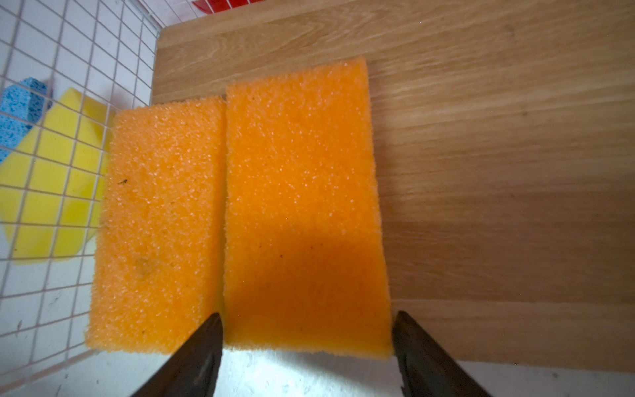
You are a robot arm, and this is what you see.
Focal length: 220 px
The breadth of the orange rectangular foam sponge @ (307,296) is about 0.067 metres.
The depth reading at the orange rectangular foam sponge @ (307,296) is 0.089 metres.
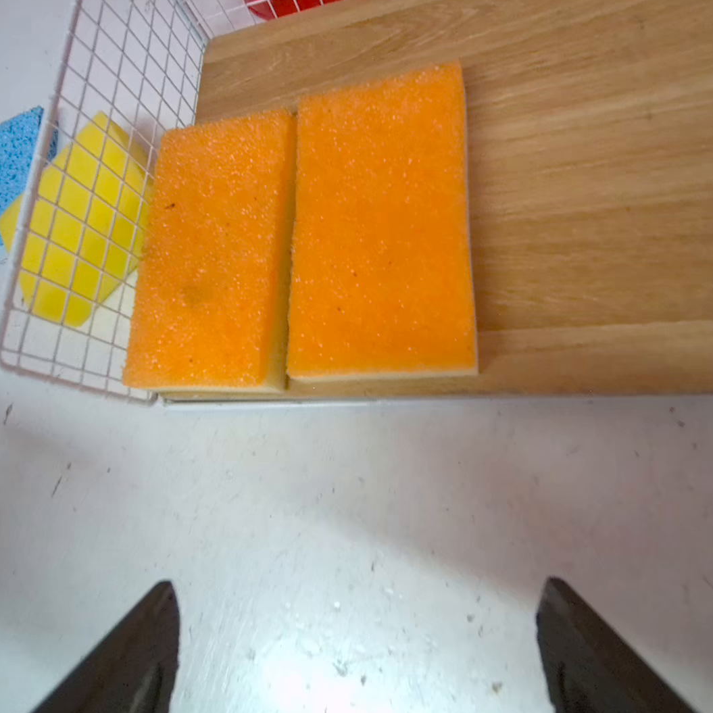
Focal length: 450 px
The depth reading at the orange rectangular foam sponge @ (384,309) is 0.162 metres.
